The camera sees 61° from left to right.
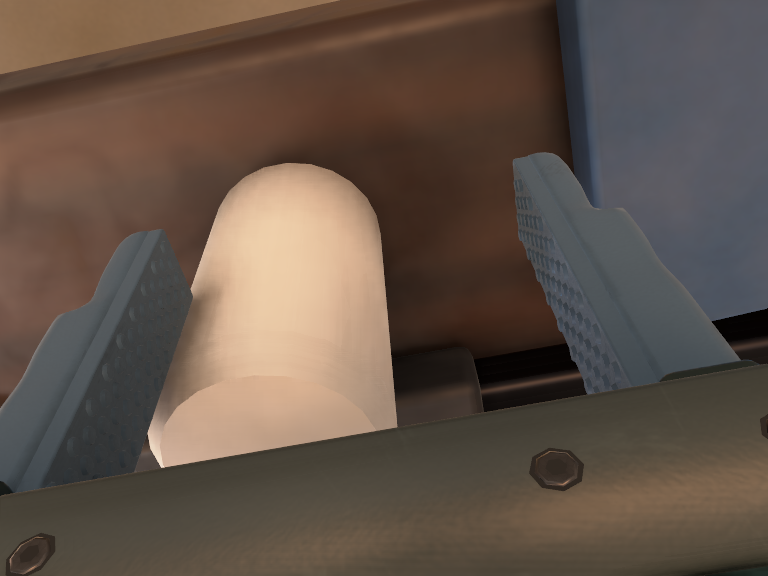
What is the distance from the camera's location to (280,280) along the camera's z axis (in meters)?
0.15

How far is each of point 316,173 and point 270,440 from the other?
3.64 inches

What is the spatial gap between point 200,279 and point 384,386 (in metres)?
0.06

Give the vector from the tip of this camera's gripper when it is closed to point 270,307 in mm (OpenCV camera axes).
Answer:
(-16, 18, -9)

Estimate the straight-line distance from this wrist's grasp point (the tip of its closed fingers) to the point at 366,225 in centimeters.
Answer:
4.6

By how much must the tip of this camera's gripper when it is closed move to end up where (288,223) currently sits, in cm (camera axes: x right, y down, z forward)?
(-1.6, -0.4, 2.2)

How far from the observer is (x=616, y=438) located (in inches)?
2.39

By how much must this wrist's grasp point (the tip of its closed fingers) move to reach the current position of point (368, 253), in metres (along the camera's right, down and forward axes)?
(0.005, 0.004, 0.032)

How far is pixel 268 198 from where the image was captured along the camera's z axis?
7.36 inches

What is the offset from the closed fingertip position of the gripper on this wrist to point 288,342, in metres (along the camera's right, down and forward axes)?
(-0.010, 0.024, -0.019)

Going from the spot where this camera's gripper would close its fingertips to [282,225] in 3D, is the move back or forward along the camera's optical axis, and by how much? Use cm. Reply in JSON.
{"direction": "forward", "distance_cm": 2.1}

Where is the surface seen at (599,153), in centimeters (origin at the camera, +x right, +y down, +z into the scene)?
(6.1, -3.8, 18.3)

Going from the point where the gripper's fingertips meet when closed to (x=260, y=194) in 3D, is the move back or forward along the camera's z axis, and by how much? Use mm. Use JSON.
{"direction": "forward", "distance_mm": 38}

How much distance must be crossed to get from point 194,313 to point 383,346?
4.5 centimetres

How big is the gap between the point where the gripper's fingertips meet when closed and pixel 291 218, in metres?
0.03

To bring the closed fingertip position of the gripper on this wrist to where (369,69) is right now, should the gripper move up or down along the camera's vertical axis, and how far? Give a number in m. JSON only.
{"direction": "up", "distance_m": 0.051}

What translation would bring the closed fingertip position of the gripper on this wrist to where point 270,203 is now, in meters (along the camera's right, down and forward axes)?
(-0.023, -0.011, 0.032)

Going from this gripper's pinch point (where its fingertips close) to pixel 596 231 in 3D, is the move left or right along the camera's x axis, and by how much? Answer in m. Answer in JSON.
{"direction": "right", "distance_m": 0.046}

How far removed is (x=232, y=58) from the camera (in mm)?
189

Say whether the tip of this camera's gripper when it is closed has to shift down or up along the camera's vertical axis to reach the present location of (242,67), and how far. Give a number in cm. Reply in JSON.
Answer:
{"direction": "up", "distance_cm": 5.1}
